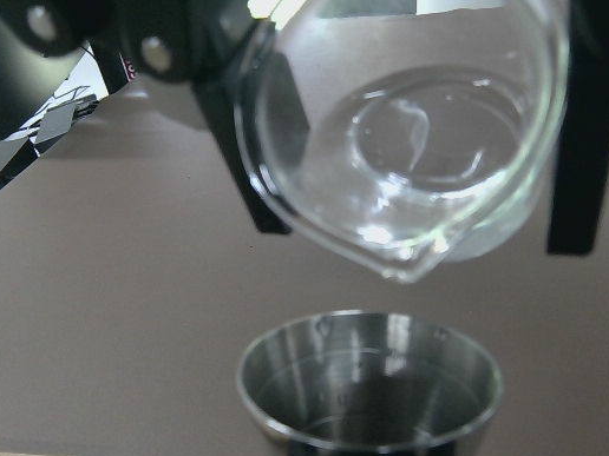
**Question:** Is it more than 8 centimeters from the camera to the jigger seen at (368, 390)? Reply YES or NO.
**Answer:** YES

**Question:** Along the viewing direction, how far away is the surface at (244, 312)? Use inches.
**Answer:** 16.6 inches

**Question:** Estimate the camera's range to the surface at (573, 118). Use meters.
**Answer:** 0.081 meters

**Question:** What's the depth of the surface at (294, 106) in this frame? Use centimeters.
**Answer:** 11.0 centimeters

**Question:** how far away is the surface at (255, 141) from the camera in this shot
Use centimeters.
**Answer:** 10.8 centimeters

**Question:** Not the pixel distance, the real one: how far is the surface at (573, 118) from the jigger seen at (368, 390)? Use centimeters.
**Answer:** 6.8 centimeters

